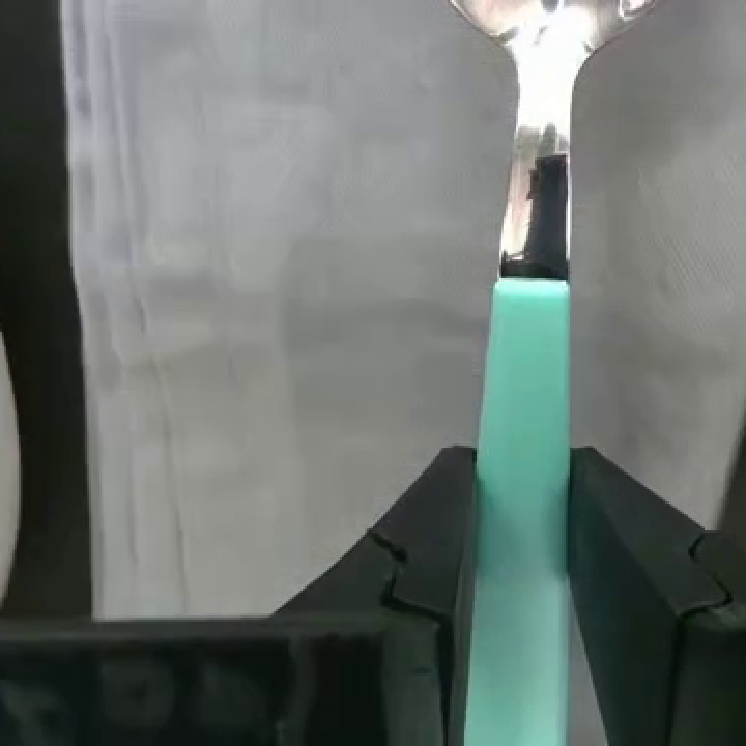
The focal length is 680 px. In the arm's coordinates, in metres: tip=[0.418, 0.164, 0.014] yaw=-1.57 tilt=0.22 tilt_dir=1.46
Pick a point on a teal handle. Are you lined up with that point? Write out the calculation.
Teal handle: pixel (527, 415)
Spot straight below the gripper: (531, 487)
Gap right in the picture ≈ 0.000 m
Gap up in the picture ≈ 0.016 m
Picture right, in the arm's axes = (cos(yaw), sin(yaw)) = (cos(-1.57), sin(-1.57)) = (0.001, -1.000)
Picture up, in the arm's axes = (-sin(yaw), cos(yaw)) = (1.000, 0.001)
Move = gap right · picture right + gap up · picture up = 0.000 · (0.001, -1.000) + 0.016 · (1.000, 0.001) = (0.016, 0.000) m
New position = tip + move = (0.418, 0.164) + (0.016, 0.000) = (0.434, 0.164) m
Length of the move = √(0.016² + 0.000²) = 0.016 m
Lined up (within 0.02 m)? 0.016 < 0.02, so yes
